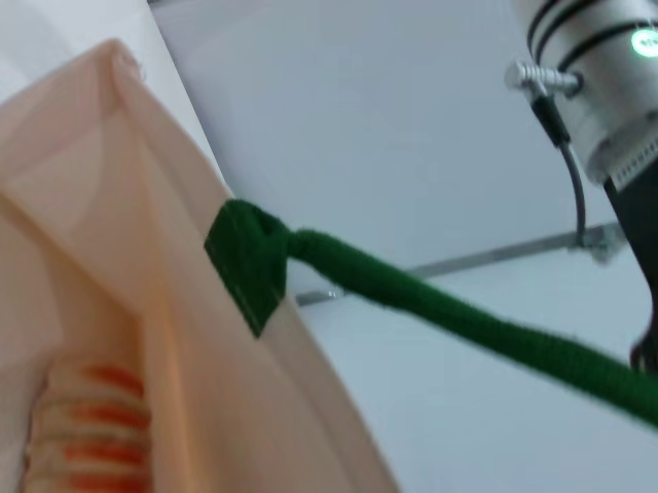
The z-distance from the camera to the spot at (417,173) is 682 millimeters.
